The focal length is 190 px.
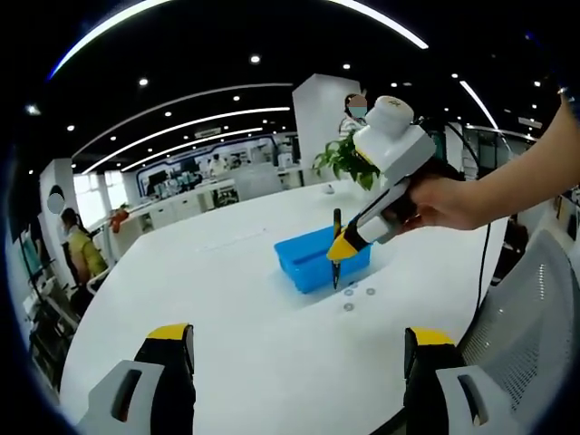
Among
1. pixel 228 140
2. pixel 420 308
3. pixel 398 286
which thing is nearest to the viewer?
pixel 420 308

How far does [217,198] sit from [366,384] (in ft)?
16.54

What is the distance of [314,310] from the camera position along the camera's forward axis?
0.932 ft

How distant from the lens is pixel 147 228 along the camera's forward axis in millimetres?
2952

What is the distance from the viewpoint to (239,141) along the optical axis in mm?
4587

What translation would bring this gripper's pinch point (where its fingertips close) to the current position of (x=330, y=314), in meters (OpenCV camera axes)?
(0.041, 0.063, 0.154)

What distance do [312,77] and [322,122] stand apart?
92.4cm

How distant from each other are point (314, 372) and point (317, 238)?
0.29 m

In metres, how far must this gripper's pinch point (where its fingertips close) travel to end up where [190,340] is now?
0.07

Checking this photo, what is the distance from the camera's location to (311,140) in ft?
10.61

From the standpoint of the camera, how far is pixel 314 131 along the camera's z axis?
10.069 feet

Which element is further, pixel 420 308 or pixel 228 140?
pixel 228 140

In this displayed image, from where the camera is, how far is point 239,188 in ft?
5.41

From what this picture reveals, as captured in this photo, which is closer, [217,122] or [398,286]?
[398,286]

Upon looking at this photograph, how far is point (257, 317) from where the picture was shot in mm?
282

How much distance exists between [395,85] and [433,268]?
4.34m

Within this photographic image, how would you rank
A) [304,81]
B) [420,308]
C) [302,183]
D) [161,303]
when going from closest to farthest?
[420,308] → [161,303] → [304,81] → [302,183]

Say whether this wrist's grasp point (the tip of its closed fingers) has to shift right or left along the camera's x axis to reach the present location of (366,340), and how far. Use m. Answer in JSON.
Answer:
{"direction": "right", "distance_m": 0.083}

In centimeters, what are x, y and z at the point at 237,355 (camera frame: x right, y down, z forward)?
(-8.7, 16.7, 21.4)

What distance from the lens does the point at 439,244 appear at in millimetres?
389

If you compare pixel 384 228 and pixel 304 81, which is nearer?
pixel 384 228

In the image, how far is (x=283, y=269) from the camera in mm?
390

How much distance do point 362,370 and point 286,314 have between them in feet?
0.48

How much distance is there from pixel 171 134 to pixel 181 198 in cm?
337.6

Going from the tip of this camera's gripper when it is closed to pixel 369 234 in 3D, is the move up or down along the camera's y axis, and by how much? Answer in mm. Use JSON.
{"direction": "up", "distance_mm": 59}

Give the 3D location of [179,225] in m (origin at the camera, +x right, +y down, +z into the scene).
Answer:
(-0.653, -0.050, 0.880)

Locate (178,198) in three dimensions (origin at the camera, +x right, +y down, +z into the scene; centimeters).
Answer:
(-168.6, -49.1, 221.6)
